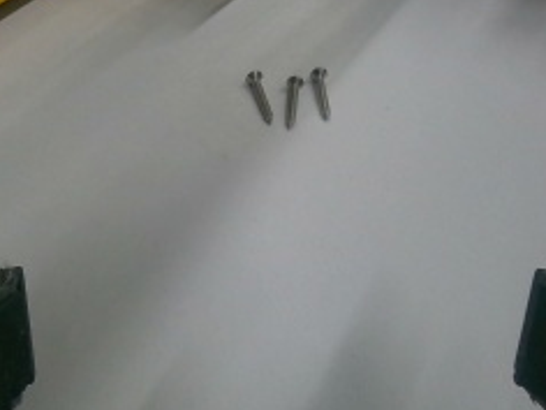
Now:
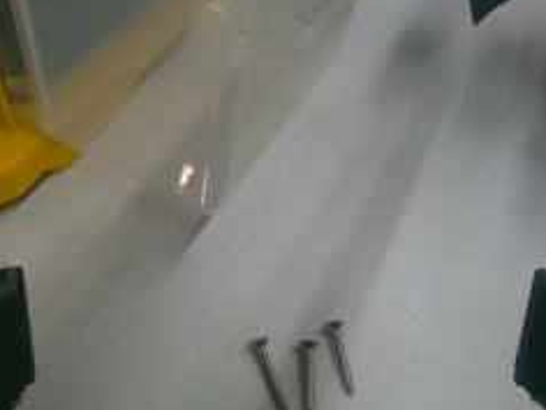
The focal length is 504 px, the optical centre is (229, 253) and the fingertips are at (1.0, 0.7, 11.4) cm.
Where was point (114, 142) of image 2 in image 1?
out of view
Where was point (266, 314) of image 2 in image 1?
[263, 65]
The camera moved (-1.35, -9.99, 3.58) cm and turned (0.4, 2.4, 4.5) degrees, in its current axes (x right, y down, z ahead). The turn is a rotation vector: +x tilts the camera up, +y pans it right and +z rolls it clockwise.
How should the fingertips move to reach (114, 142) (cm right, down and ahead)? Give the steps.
In image 1: out of view, so can't triangulate
Depth by eye: about 21.1 cm
Right of the camera = (x - centre x) * depth / focal length = (114 - 229) * 21.1 / 504 = -4.8 cm
Down from the camera = (y - centre y) * depth / focal length = (142 - 253) * 21.1 / 504 = -4.6 cm
Offset = (right, down, depth) - fingertips = (-4.8, -4.6, 21.1) - (1.0, 0.7, 11.4) = (-5.8, -5.3, 9.7) cm
Between the fingers? no
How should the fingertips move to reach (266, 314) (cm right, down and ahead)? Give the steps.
In image 1: (263, 65)
Lens distortion: small
With the camera's turn undone = (263, 65) rotated by (-0.4, -2.4, -4.5) degrees = (227, 68)
Parallax in y = 68 - 314 = -246 px
Pixels from centre = 68 - 253 = -185 px
Depth = (focal length * move down - pixels from centre * move ahead) / parallax = (504 * (-9.99) - (-185) * 3.58) / (-246) = (-5034.96 - (-662.3)) / (-246) = -4372.66 / (-246) = 17.8 cm
Right of the camera = (x - centre x) * depth / focal length = (266 - 229) * 17.8 / 504 = 1.3 cm
Down from the camera = (y - centre y) * depth / focal length = (314 - 253) * 17.8 / 504 = 2.2 cm
Offset = (right, down, depth) - fingertips = (1.3, 2.2, 17.8) - (1.0, 0.7, 11.4) = (0.3, 1.5, 6.4) cm
Between the fingers? no
